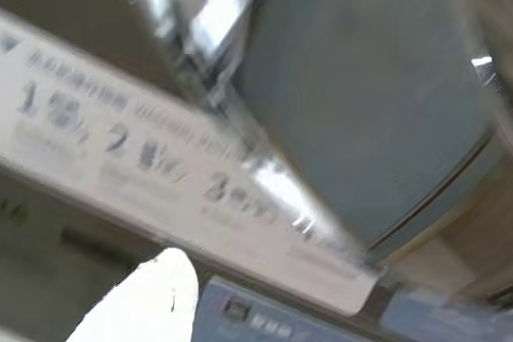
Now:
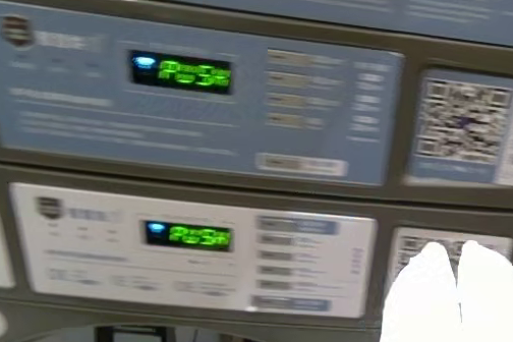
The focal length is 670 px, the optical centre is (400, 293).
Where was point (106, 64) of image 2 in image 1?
out of view
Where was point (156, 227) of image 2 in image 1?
out of view
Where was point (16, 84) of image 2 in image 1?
out of view
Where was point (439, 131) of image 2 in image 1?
out of view
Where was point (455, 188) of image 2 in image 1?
out of view
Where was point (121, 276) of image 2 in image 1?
out of view
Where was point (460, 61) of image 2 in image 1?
out of view
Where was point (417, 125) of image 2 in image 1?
out of view
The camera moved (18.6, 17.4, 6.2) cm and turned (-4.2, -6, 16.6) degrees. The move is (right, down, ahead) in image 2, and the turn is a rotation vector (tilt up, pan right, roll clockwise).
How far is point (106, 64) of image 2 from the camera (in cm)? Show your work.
Same point in image 1: out of view, so can't triangulate
Depth by eye ≈ 44.9 cm
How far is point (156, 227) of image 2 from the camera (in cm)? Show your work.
Same point in image 1: out of view, so can't triangulate
Depth by eye ≈ 52.9 cm
